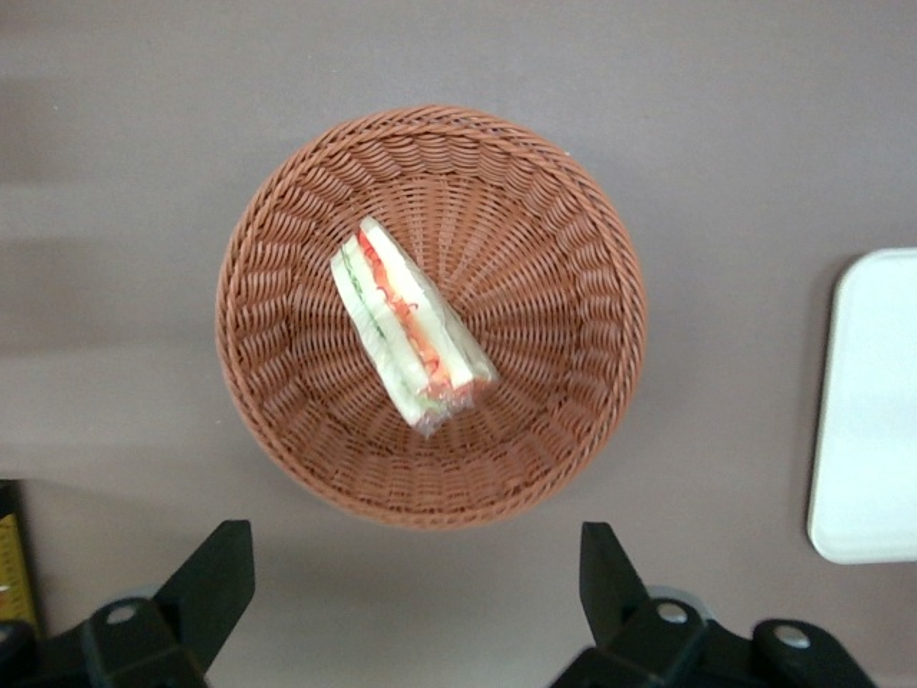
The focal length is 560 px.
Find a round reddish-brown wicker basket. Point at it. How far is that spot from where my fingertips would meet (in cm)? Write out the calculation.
Where the fingertips would meet: pixel (421, 529), depth ≈ 16.3 cm
Round reddish-brown wicker basket: pixel (258, 331), depth ≈ 39.6 cm
Ahead = object depth - fingertip depth = 39.6 - 16.3 = 23.3 cm
Right of the fingertips ≈ -13.3 cm
Down from the fingertips ≈ -6.6 cm
Distance = sqrt(ahead^2 + right^2 + down^2) = sqrt(23.3^2 + (-13.3)^2 + (-6.6)^2) = 27.6 cm
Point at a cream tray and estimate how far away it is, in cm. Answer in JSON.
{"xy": [867, 416], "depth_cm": 45.3}
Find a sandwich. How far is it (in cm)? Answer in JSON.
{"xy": [410, 328], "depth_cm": 33.0}
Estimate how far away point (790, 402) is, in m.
0.45
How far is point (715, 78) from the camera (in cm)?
39.4
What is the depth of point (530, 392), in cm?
43.2
